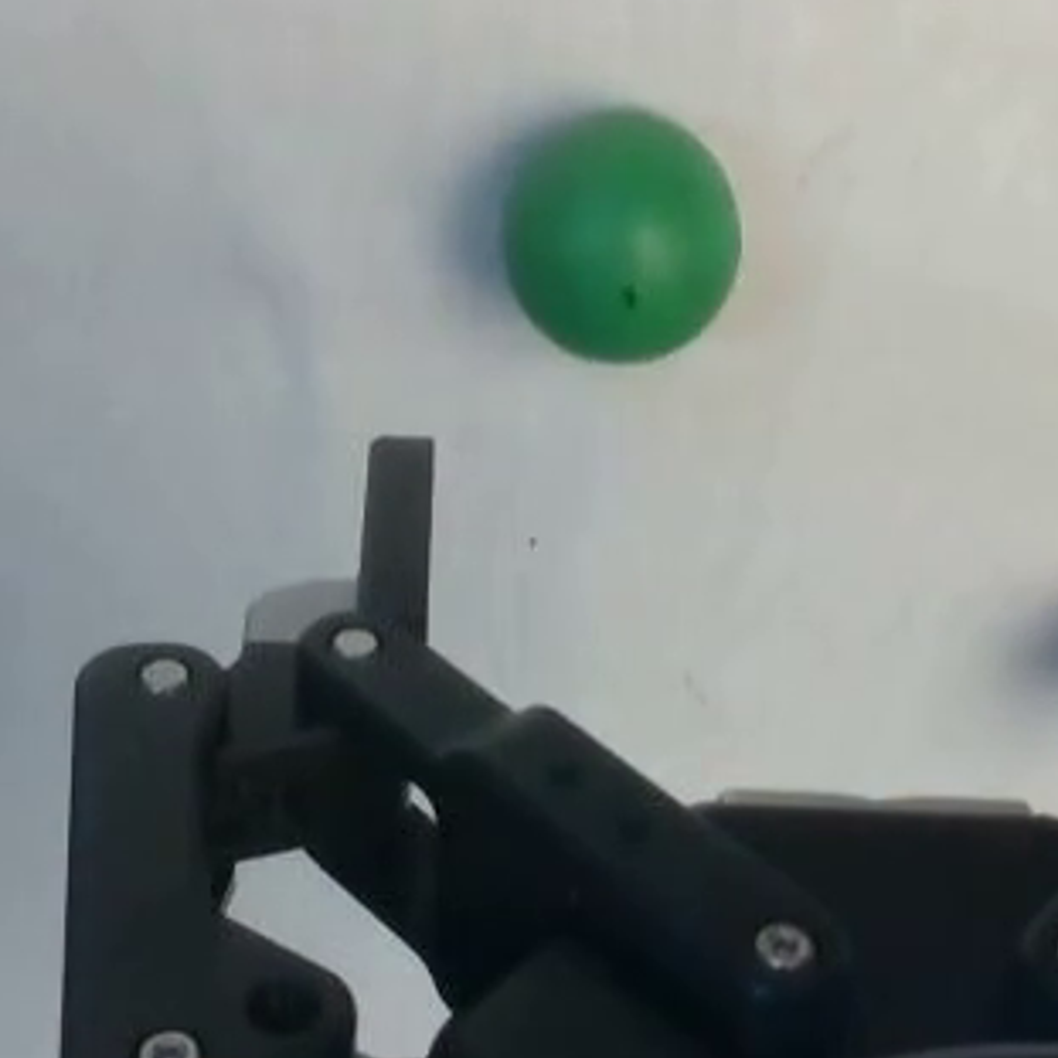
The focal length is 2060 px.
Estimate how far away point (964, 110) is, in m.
0.387
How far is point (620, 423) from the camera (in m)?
0.430
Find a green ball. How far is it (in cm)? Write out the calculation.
Pixel: (624, 236)
Edge pixels: (620, 107), (620, 362)
Apparent size = 362 - 107 = 255 px
Real size ≈ 4.4 cm
Distance = focal length * real size / apparent size = 2060 * 4.4 / 255 = 35.5 cm
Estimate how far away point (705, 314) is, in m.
0.377
